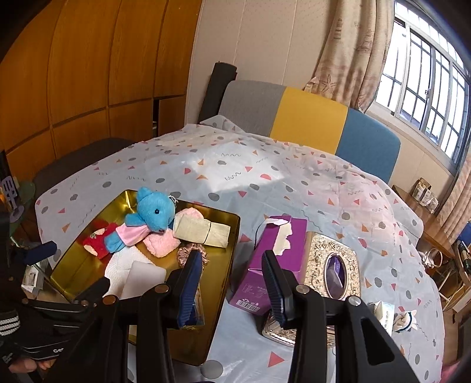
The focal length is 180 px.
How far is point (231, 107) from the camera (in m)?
1.022
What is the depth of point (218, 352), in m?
0.197
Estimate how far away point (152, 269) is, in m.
0.252
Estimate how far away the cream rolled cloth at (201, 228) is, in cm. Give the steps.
Actual size ≈ 4.6 cm
Endpoints: (198, 243), (203, 219)
Size in pixels = √((203 - 198)² + (243 - 219)²) = 25 px
Depth = focal length · actual size / size in pixels = 180 · 4.6 / 25 = 33.1 cm
